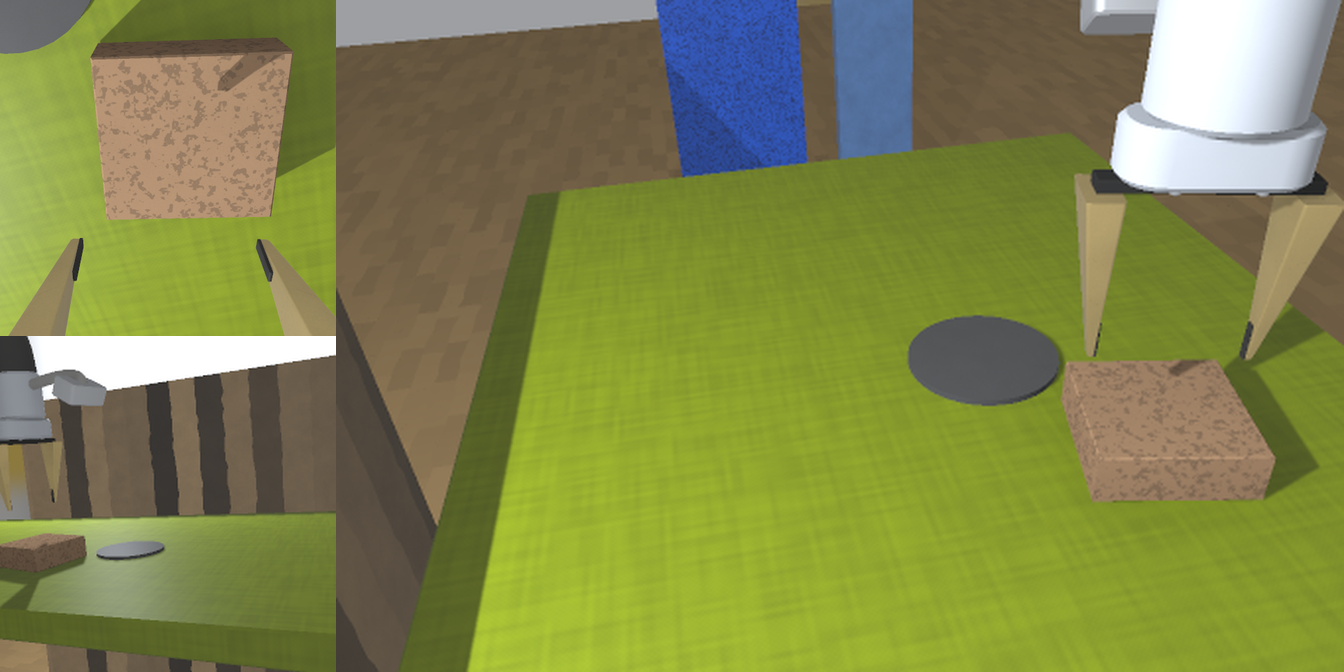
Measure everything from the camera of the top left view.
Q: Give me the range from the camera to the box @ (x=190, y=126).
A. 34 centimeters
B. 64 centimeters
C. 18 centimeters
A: C
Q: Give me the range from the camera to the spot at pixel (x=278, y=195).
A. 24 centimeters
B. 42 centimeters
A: A
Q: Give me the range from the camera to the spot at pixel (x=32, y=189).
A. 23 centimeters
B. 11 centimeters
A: A
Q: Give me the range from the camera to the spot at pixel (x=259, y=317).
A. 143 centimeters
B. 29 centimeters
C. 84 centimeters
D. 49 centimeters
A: B
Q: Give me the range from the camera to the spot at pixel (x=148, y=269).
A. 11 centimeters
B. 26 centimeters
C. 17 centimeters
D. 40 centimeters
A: B
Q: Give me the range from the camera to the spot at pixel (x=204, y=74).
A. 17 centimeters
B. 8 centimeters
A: A
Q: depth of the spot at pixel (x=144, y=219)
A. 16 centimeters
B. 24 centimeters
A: B
